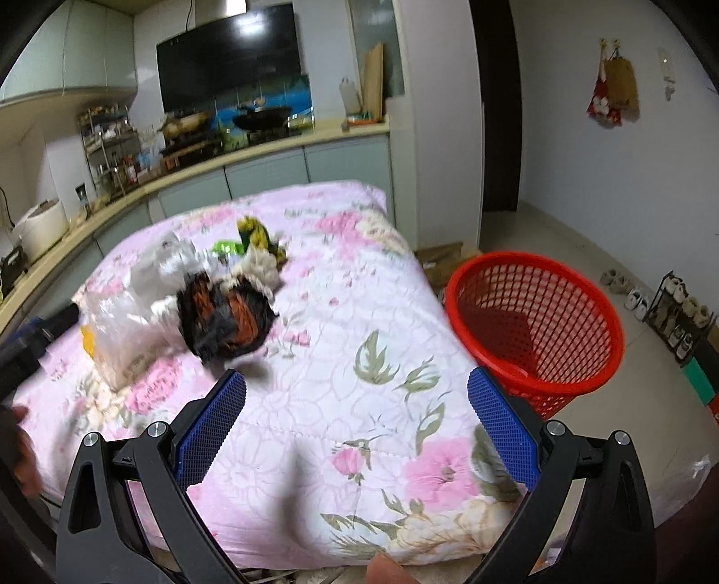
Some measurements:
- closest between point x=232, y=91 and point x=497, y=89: point x=232, y=91
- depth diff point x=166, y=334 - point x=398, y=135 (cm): -79
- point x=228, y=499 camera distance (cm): 11
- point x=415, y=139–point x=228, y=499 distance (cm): 106
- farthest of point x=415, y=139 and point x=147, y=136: point x=147, y=136
